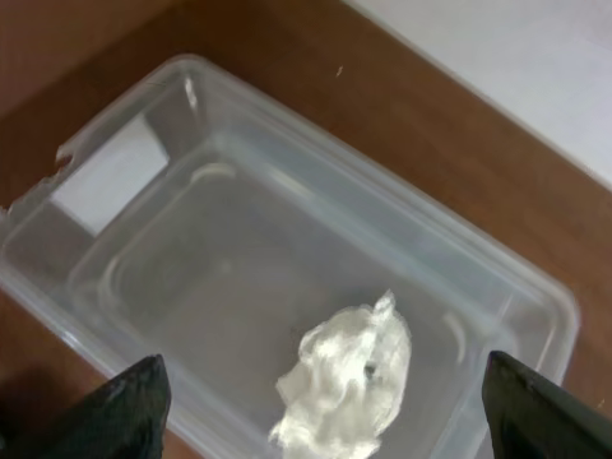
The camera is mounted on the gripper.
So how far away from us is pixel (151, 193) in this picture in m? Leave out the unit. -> 0.347
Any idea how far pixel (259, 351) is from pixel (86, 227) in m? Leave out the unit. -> 0.157
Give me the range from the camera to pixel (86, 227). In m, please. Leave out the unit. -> 0.312
